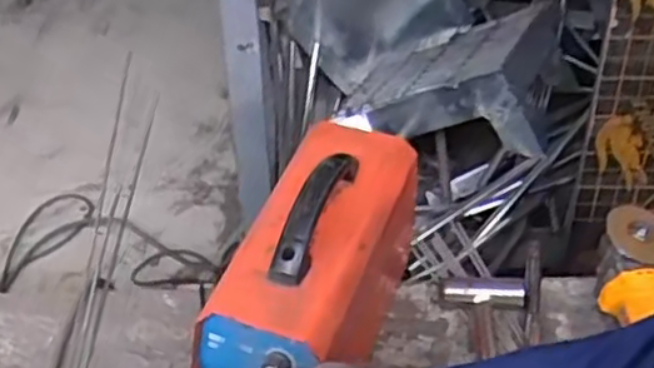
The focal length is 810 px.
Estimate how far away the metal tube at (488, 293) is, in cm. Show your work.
Edges: (440, 293), (526, 293)
Physical span ≈ 10.5 cm
Span in pixels = 526 - 440 = 86 px
Depth = focal length * physical span / span in pixels = 810 * 10.5 / 86 = 98.9 cm
